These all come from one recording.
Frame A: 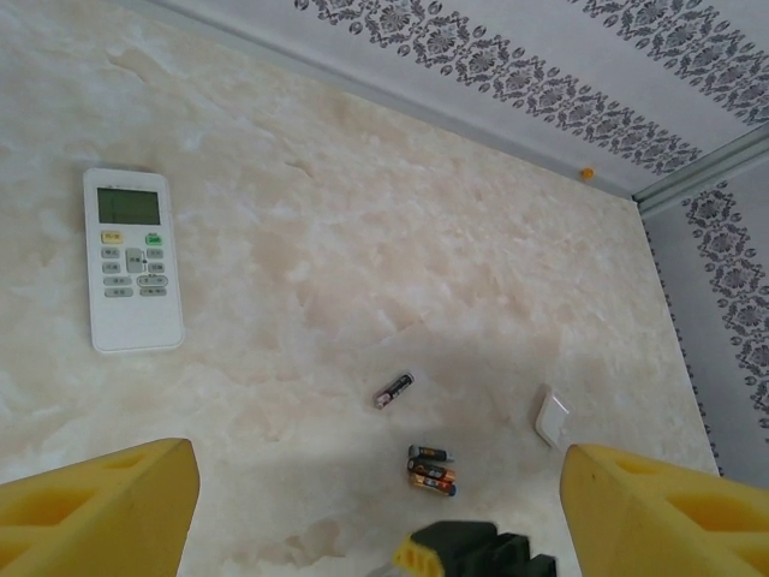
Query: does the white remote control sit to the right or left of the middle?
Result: Left.
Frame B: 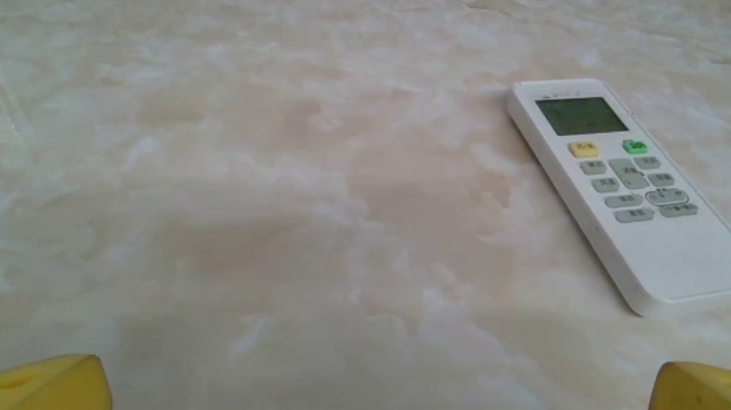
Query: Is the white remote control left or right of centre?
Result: Right.
